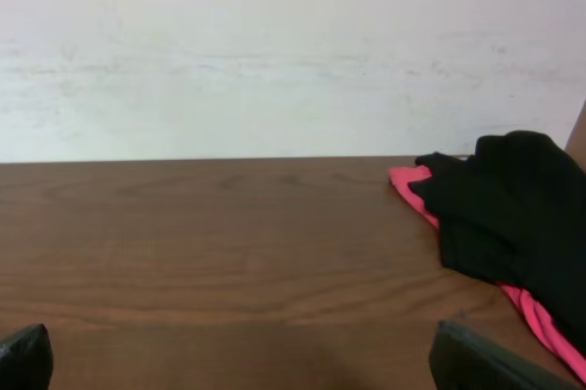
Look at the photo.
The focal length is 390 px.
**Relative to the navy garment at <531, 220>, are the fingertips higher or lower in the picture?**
The fingertips are lower in the picture.

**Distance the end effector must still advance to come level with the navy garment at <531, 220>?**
253 mm more.

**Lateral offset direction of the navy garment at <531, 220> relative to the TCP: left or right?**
Going by the photo, right.

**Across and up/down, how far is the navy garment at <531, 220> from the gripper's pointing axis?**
Move the gripper 273 mm right and 83 mm down.

